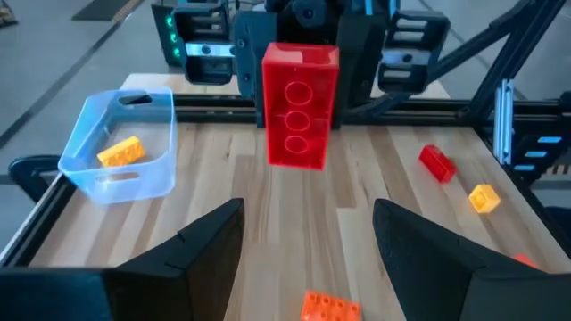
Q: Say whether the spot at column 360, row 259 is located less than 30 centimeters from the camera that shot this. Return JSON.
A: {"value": false}
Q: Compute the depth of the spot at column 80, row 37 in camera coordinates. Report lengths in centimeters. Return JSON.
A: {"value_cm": 275.5}
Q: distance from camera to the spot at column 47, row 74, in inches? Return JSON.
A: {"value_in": 89.6}
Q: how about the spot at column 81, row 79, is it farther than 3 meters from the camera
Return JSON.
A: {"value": false}
